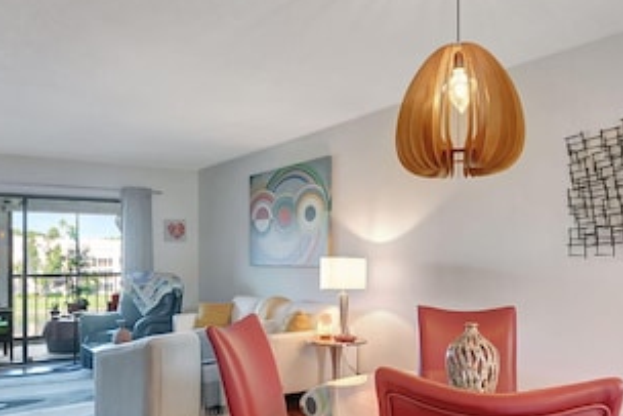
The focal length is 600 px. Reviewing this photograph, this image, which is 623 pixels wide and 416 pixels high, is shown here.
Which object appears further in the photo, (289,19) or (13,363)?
(13,363)

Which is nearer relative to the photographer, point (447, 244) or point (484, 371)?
point (484, 371)

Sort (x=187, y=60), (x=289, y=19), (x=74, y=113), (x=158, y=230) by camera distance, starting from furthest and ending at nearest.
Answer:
(x=158, y=230)
(x=74, y=113)
(x=187, y=60)
(x=289, y=19)

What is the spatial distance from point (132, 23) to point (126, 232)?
473 cm

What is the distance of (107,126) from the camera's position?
17.8ft

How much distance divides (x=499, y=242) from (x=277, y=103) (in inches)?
77.4

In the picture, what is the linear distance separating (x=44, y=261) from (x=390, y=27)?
227 inches

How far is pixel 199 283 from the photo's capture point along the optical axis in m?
7.98

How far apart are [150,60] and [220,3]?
956 millimetres

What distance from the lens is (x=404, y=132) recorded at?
88.7 inches

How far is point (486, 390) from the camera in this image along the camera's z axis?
2041mm

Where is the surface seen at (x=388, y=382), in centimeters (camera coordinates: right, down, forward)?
(17, 40, 133)

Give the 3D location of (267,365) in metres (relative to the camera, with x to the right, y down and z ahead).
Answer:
(-0.18, 0.63, 2.32)

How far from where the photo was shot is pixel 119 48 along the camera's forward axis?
343 cm

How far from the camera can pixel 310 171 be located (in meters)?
5.72

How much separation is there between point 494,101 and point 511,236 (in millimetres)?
1905

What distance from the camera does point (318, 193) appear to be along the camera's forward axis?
5.58m

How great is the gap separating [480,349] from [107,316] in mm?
5656

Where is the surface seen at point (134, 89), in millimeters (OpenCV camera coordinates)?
(-1253, -828, 4252)

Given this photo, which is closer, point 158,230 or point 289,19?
point 289,19

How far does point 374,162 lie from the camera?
5.00m

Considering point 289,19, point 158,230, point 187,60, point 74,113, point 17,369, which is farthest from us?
point 158,230

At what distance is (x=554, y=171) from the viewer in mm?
3614
